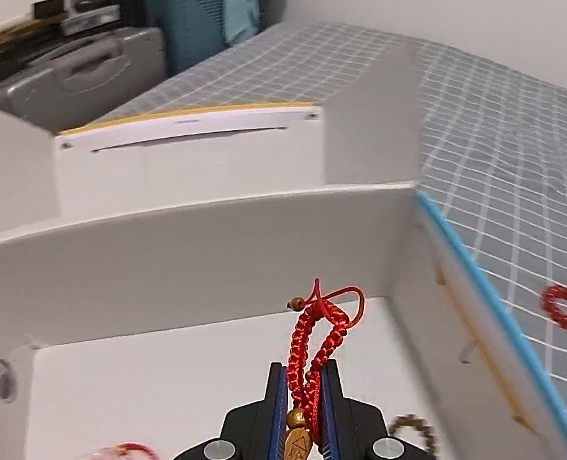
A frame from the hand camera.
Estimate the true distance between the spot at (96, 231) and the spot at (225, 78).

about 27.3 inches

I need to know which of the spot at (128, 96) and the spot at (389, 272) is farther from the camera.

the spot at (128, 96)

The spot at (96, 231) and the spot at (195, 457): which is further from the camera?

the spot at (96, 231)

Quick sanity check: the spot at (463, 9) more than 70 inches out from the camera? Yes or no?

no

